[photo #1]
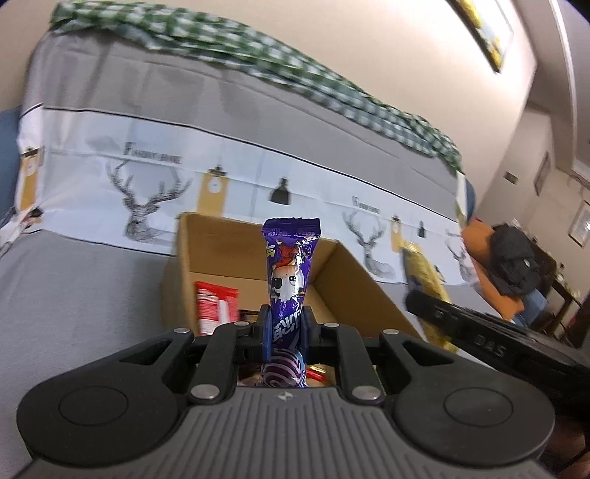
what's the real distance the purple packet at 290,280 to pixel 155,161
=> 49cm.
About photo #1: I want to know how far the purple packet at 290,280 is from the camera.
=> 15cm.
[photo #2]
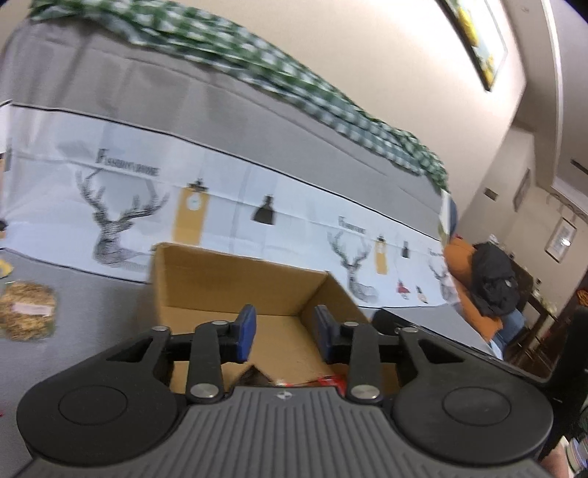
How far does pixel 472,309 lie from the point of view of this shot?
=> 97cm.
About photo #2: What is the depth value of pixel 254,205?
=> 60cm.
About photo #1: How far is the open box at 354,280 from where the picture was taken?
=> 44cm.
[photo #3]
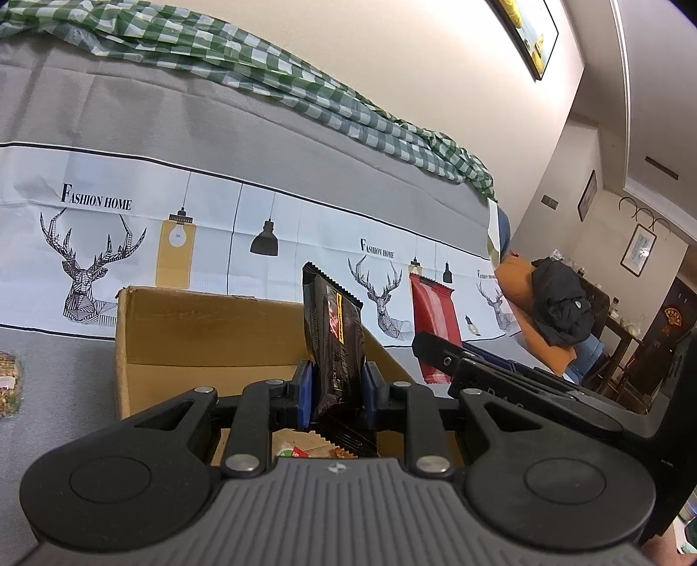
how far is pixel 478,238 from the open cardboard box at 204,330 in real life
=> 111cm.
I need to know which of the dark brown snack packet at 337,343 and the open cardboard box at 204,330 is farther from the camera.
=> The open cardboard box.
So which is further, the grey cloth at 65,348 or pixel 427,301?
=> The grey cloth at 65,348.
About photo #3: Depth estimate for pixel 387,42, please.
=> 72cm.
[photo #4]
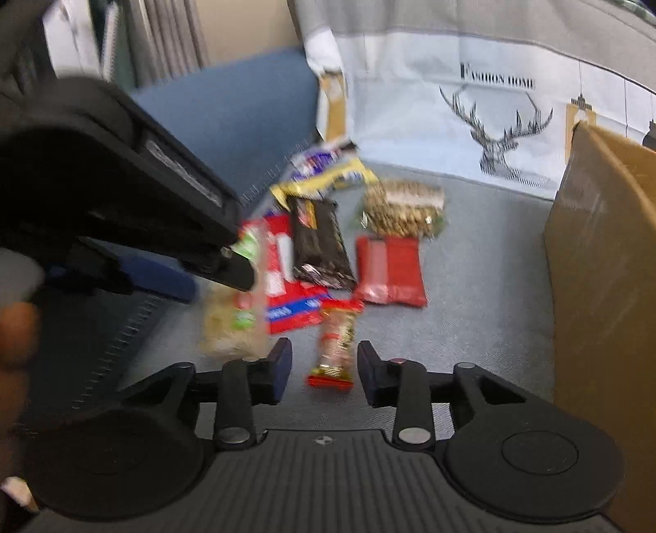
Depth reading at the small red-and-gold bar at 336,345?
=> 19cm.
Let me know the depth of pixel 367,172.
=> 35cm.
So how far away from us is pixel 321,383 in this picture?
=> 18cm.
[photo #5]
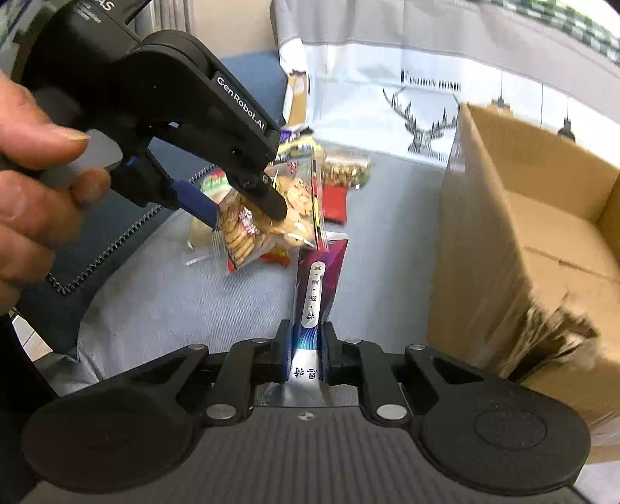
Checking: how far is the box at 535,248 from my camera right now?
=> 24cm.
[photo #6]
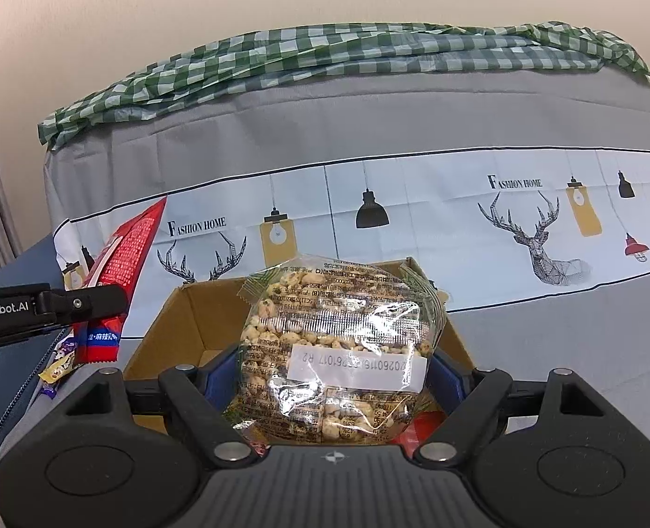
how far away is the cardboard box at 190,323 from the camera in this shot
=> 40cm.
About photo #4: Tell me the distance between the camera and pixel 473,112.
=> 40cm.
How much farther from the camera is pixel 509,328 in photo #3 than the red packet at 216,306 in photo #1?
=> 72cm.
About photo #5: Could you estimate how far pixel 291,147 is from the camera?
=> 41cm.
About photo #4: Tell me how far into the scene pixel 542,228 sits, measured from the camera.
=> 27cm.
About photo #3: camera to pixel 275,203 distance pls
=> 59cm.
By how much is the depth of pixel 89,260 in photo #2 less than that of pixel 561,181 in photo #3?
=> 205cm.
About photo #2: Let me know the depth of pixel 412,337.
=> 9cm.
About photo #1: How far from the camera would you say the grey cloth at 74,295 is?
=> 29cm.
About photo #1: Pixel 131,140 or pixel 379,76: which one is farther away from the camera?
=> Pixel 379,76.
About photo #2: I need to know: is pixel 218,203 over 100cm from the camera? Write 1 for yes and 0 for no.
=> 0
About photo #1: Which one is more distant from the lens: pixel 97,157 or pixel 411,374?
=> Pixel 97,157.
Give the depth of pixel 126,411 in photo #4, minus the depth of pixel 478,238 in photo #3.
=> -110cm.
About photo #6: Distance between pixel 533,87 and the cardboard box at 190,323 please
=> 79cm.
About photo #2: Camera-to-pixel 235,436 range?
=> 4cm.
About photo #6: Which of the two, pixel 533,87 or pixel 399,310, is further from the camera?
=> Pixel 533,87.
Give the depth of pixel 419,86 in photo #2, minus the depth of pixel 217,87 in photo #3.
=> 46cm.
